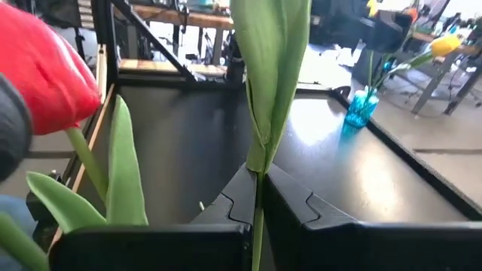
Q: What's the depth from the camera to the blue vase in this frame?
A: 27.2 inches
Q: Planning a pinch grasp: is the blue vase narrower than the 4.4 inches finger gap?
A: yes
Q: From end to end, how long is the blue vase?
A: 3.9 inches
